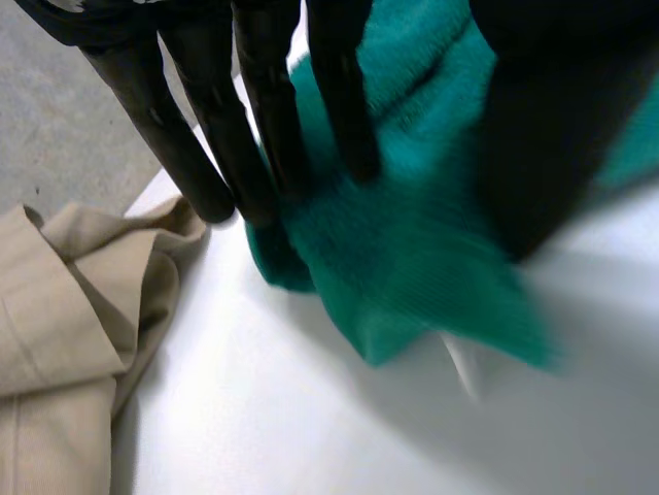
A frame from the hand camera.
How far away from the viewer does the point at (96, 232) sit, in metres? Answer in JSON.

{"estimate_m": 0.237}

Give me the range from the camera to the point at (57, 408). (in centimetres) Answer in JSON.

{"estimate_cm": 19.4}

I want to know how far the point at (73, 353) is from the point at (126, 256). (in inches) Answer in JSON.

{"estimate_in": 2.5}

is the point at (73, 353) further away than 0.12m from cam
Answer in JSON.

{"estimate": true}

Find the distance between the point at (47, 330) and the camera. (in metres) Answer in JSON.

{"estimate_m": 0.189}

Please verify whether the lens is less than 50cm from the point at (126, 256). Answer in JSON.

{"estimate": true}

